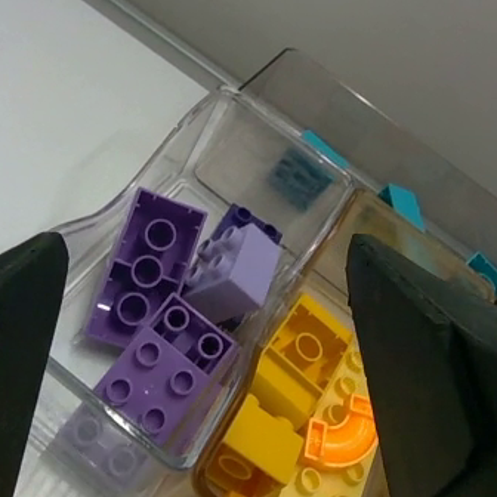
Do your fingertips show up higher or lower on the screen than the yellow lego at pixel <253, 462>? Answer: higher
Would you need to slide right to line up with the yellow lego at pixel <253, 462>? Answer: yes
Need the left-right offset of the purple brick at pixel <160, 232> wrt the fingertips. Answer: left: 2.2 cm
